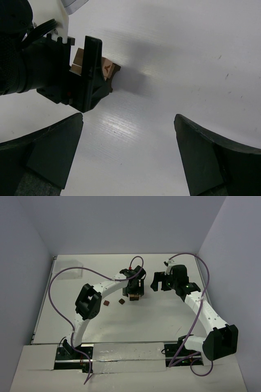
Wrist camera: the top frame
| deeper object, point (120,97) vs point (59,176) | point (120,97) |
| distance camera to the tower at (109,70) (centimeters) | 30 |
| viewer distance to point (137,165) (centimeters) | 32 |
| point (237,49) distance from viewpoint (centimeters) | 28 |
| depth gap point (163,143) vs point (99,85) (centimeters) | 6 |
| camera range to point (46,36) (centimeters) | 19 |
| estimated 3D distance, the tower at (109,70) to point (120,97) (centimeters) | 7 |
